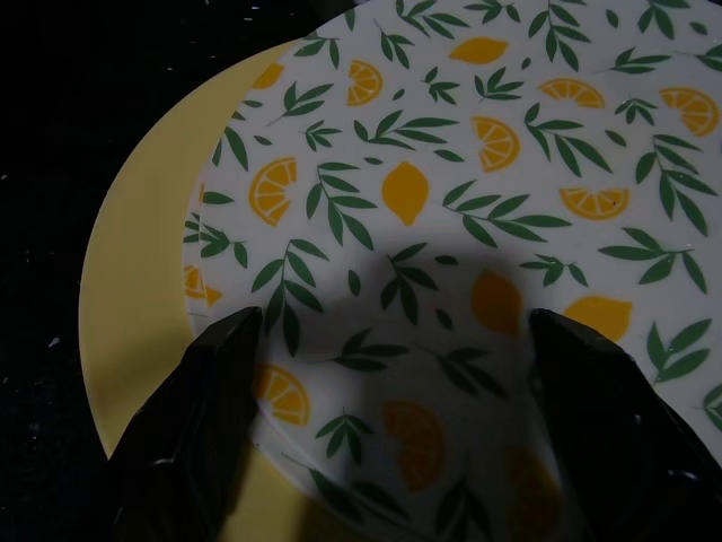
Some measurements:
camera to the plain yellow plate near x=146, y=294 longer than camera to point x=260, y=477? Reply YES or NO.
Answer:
YES
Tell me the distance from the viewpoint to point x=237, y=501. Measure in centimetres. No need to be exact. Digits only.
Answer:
9
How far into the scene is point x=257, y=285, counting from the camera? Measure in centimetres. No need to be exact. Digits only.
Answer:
11
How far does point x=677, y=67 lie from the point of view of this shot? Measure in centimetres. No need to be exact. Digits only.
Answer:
14
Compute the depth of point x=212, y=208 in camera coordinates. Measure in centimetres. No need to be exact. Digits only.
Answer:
13
